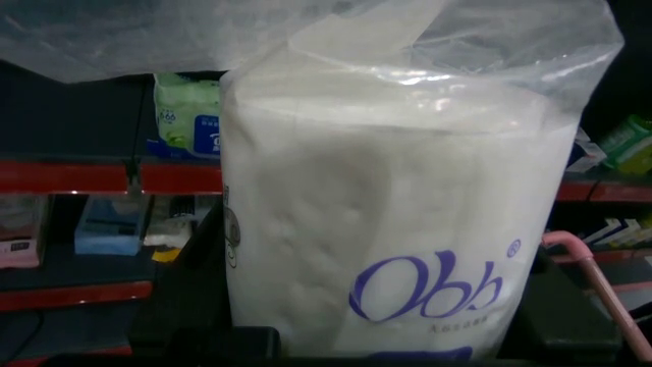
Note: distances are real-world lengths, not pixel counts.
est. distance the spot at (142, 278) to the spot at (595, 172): 38.3 inches.
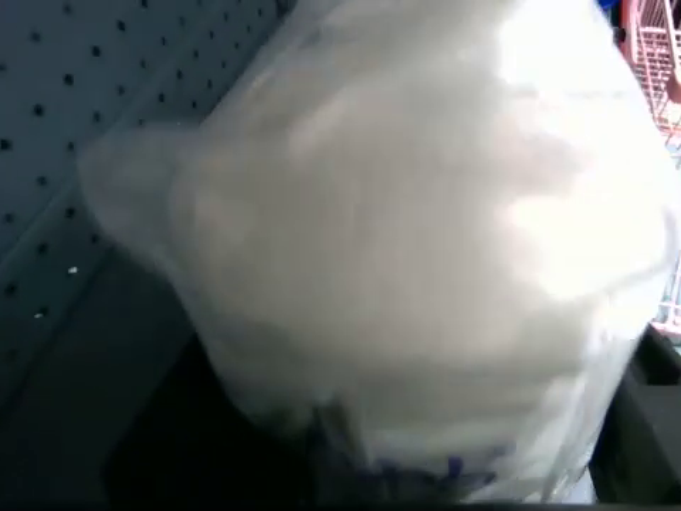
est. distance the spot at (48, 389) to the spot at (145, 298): 2.7 inches.
